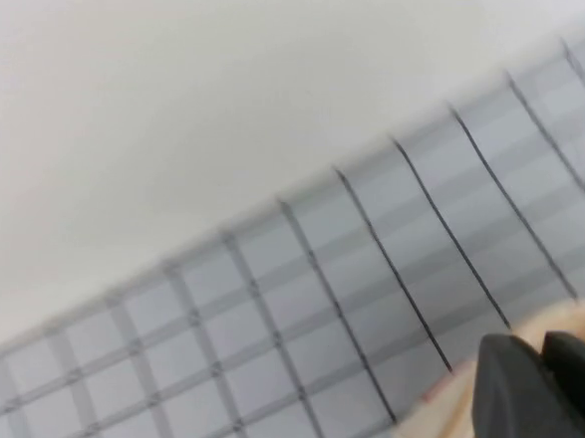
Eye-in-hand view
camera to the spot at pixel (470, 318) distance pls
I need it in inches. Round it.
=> 16
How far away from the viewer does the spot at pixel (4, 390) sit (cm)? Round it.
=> 42
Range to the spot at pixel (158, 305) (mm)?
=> 425
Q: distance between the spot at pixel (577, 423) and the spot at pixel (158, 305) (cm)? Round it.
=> 37
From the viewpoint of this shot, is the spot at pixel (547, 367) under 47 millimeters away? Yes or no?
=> No
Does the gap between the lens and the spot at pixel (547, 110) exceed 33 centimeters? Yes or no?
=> Yes
